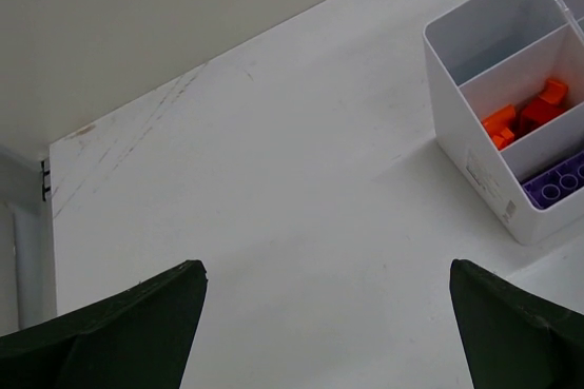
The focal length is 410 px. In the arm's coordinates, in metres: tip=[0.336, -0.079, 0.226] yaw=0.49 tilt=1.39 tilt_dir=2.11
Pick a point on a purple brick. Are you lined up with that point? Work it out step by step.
Purple brick: pixel (546, 189)
Going straight down, the gripper lands at: (399, 365)
Error right in the picture ≈ 0.129 m
Error up in the picture ≈ 0.118 m
Picture right, in the arm's axes = (cos(yaw), sin(yaw)) = (cos(0.49), sin(0.49)) = (0.882, 0.471)
Picture up, in the arm's axes = (-sin(yaw), cos(yaw)) = (-0.471, 0.882)
Move = error right × picture right + error up × picture up = 0.129 × (0.882, 0.471) + 0.118 × (-0.471, 0.882) = (0.058, 0.165) m
New position = tip + move = (0.336, -0.079) + (0.058, 0.165) = (0.394, 0.086) m
Distance to move = √(0.058² + 0.165²) = 0.175 m
Lined up (within 0.02 m)? 0.175 ≥ 0.02, so no
